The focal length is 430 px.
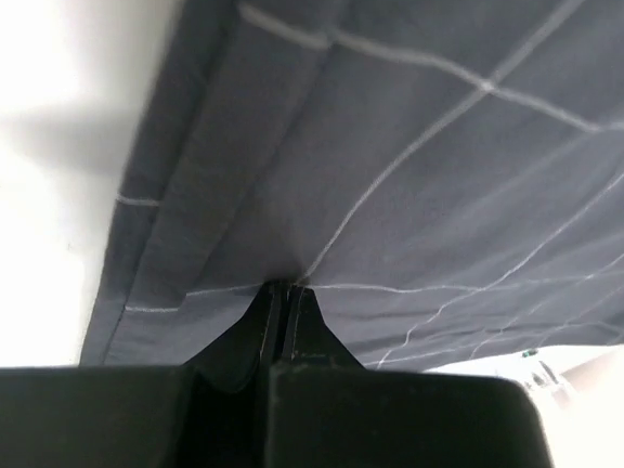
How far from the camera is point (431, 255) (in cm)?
15.8

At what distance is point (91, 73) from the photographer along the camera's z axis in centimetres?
6.8

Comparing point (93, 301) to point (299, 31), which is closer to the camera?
point (299, 31)

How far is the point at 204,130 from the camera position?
0.081m

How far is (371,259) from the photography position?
0.148 meters

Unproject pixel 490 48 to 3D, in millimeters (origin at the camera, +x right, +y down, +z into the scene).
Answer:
(37, -39, 90)

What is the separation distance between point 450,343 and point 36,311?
0.745 feet

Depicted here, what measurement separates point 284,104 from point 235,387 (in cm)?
5.2

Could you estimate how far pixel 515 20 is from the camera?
0.284 feet

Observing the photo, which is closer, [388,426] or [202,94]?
[388,426]

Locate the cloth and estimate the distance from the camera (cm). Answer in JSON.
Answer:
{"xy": [444, 179], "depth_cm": 12.4}

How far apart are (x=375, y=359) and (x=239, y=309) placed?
12.2 cm

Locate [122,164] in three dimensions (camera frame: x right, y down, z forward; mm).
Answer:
(-37, -14, 83)

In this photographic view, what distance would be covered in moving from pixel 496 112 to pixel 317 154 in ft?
0.157

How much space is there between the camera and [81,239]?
0.097 meters

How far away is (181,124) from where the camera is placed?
3.13 inches

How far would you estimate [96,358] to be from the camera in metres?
0.143

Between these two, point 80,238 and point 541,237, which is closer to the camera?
point 80,238
